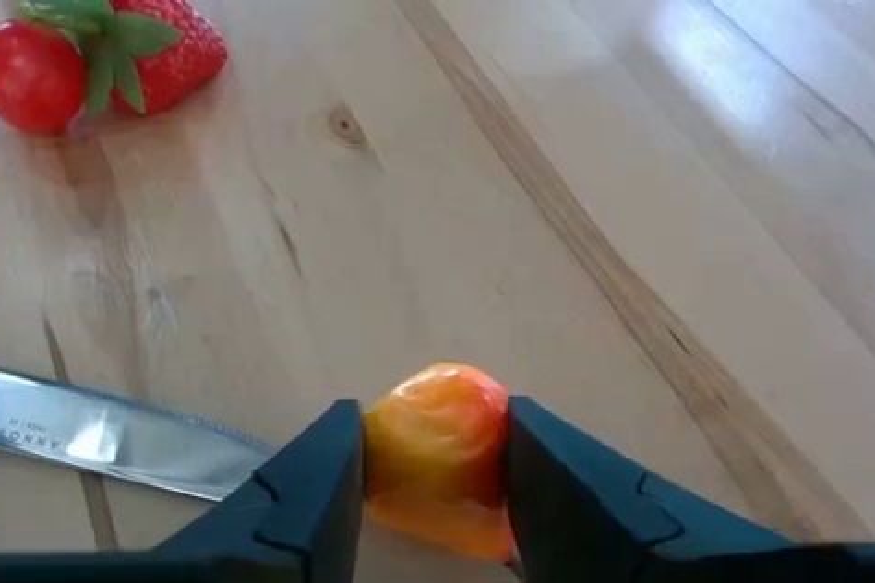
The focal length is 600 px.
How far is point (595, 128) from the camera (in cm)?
17.3
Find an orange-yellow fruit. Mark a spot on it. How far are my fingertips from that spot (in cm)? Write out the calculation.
Where the fingertips would meet: pixel (441, 430), depth ≈ 10.9 cm
Orange-yellow fruit: pixel (440, 452), depth ≈ 9.7 cm
Ahead = object depth − fingertip depth = 9.7 − 10.9 = -1.2 cm
Right of the fingertips ≈ -0.1 cm
Down from the fingertips ≈ 0.2 cm
Total distance = √(ahead² + right² + down²) = √((-1.2)² + (-0.1)² + 0.2²) = 1.2 cm
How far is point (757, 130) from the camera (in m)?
0.180
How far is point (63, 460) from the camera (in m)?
0.112
